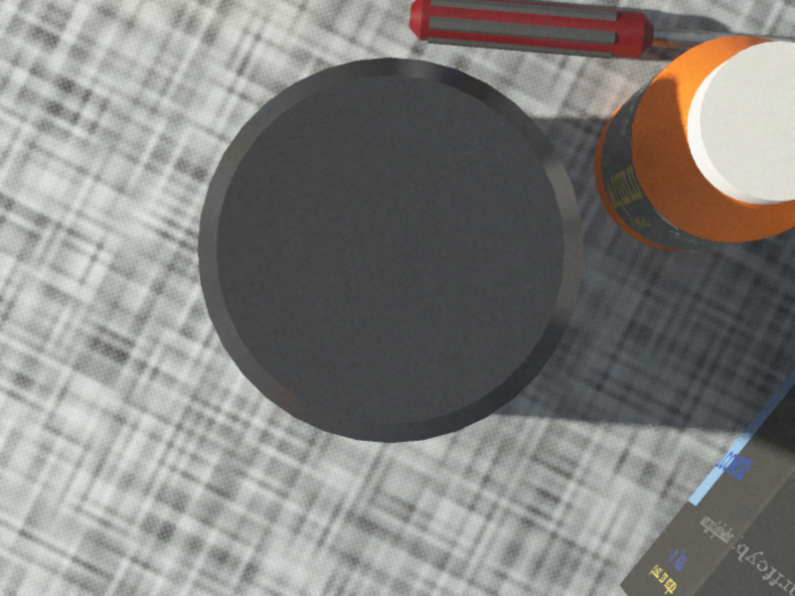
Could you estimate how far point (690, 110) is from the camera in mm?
321

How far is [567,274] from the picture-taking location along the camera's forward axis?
31.1 centimetres

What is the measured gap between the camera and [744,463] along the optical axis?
396 mm

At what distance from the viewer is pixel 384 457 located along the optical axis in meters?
0.42

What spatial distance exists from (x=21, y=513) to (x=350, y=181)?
16.1 centimetres

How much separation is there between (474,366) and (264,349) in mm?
40

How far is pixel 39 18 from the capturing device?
42.0 centimetres

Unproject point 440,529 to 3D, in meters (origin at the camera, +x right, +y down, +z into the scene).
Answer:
(0.011, 0.060, 0.420)

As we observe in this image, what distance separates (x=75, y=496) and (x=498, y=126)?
0.17m

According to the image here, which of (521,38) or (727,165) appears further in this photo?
(521,38)

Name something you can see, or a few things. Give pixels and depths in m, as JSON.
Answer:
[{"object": "can", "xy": [390, 249], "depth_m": 0.310}]

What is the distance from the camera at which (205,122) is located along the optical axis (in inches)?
16.54

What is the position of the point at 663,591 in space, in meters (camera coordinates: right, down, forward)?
(0.061, 0.068, 0.379)

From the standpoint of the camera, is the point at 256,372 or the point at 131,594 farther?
the point at 131,594

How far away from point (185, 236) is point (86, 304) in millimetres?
31

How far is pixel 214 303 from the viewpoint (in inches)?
12.30

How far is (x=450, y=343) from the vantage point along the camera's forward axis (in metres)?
0.31

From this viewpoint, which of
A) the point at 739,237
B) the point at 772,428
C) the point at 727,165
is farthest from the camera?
the point at 772,428
